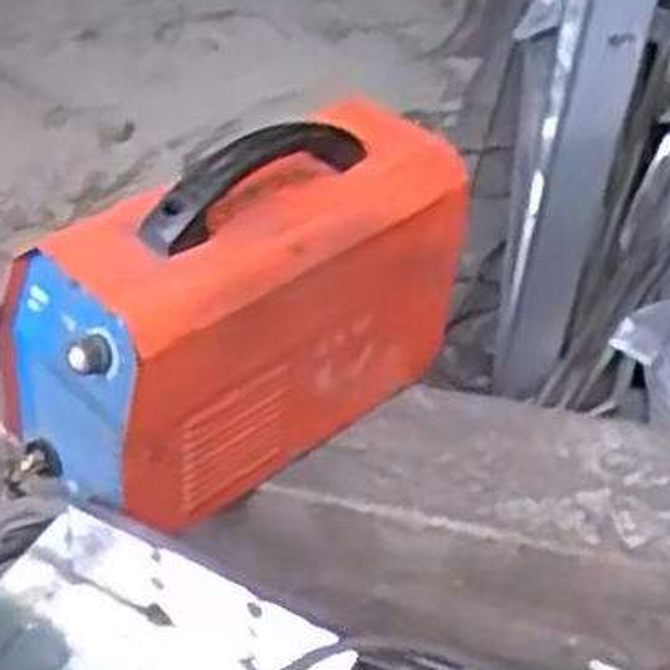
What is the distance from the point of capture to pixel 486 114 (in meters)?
2.165

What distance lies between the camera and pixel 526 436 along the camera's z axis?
0.996 meters

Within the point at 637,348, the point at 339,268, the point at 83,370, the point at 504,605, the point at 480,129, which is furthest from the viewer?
the point at 480,129

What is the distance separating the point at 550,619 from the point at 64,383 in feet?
1.343

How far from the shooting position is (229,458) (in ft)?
2.894

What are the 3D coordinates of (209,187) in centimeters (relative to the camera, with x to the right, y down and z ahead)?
(-8.1, -9.6, 82.0)

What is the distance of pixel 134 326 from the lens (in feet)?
2.559

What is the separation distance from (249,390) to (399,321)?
0.526 ft

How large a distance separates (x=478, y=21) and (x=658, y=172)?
86.1 cm

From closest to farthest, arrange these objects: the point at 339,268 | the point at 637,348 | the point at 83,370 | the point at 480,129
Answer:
the point at 83,370 → the point at 339,268 → the point at 637,348 → the point at 480,129

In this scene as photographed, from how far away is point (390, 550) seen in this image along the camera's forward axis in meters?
0.960

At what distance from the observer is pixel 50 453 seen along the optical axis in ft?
2.976

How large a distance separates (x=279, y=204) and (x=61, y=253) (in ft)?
0.495

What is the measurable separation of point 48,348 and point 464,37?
5.779ft

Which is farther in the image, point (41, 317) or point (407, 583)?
point (407, 583)

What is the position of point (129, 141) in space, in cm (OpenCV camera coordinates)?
(-32.9, -30.9, 200.4)

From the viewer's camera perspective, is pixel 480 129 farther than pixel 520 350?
Yes

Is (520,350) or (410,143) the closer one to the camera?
(410,143)

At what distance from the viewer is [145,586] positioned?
841mm

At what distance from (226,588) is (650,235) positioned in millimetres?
799

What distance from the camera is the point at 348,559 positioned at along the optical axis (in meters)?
0.969

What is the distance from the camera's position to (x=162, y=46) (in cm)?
228.8

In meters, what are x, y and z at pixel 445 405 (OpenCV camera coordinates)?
(0.088, 0.056, 1.029)
